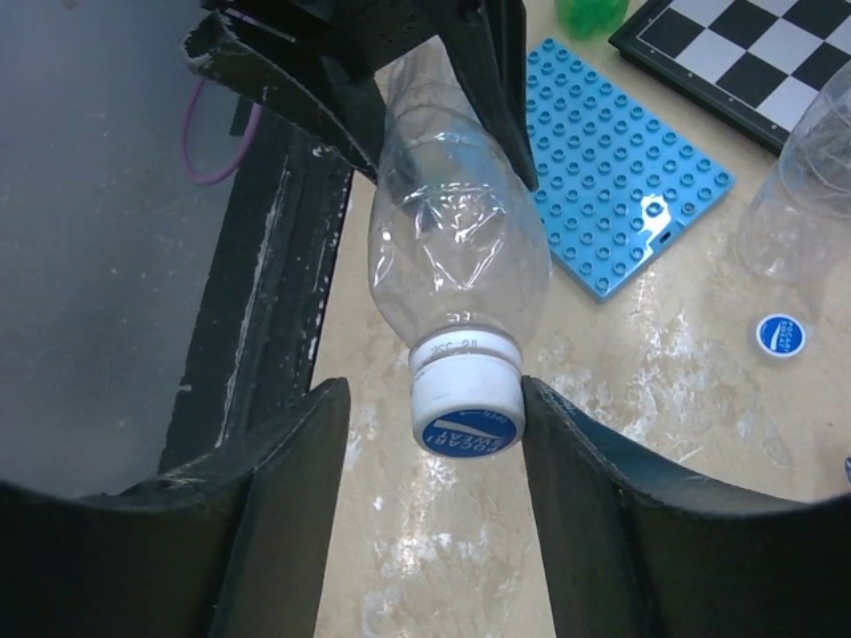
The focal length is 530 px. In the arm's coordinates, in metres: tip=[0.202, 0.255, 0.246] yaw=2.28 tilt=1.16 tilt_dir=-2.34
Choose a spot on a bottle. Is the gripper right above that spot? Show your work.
Bottle: pixel (459, 253)
Going straight down, the gripper lands at: (431, 389)
Error right in the image: about 0.010 m
Error up in the image: about 0.036 m
Image right, in the arm's axes = (cos(yaw), sin(yaw)) = (cos(2.28), sin(2.28)) = (-0.651, 0.759)
Image up, in the arm's axes = (-sin(yaw), cos(yaw)) = (-0.759, -0.651)
Move = error right * image right + error up * image up = 0.010 * (-0.651, 0.759) + 0.036 * (-0.759, -0.651) = (-0.034, -0.016) m
Goal = tip + move = (0.202, 0.255) + (-0.034, -0.016) = (0.168, 0.239) m
Length of the move = sqrt((-0.034)^2 + (-0.016)^2) = 0.038 m
Lined up (within 0.02 m)? 0.038 >= 0.02, so no
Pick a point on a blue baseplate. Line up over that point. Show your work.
Blue baseplate: pixel (625, 182)
Going straight down, the gripper lands at: (431, 389)
Error right in the image: about 0.096 m
Error up in the image: about 0.178 m
Image right, in the arm's axes = (cos(yaw), sin(yaw)) = (cos(2.28), sin(2.28)) = (-0.651, 0.759)
Image up, in the arm's axes = (-sin(yaw), cos(yaw)) = (-0.759, -0.651)
Move = error right * image right + error up * image up = 0.096 * (-0.651, 0.759) + 0.178 * (-0.759, -0.651) = (-0.198, -0.043) m
Goal = tip + move = (0.202, 0.255) + (-0.198, -0.043) = (0.004, 0.212) m
Length of the move = sqrt((-0.198)^2 + (-0.043)^2) = 0.203 m
Lined up before moving (within 0.02 m)? 0.203 >= 0.02, so no
